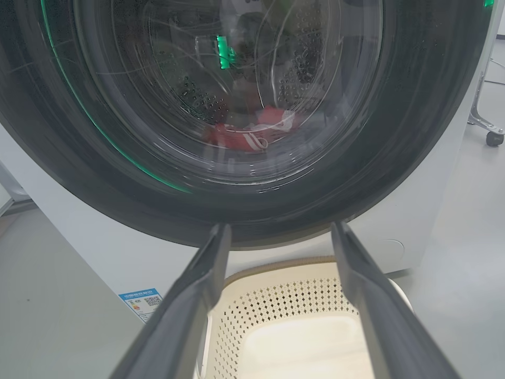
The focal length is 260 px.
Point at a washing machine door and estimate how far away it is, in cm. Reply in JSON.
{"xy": [413, 158], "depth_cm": 31.5}
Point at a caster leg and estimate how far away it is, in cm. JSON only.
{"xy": [492, 138], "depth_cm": 91.1}
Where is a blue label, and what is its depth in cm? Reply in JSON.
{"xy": [142, 302], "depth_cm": 45.9}
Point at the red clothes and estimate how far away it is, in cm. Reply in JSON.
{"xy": [250, 133], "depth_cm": 35.9}
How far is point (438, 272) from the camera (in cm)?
58.8
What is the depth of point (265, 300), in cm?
47.0
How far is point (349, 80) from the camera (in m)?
0.32
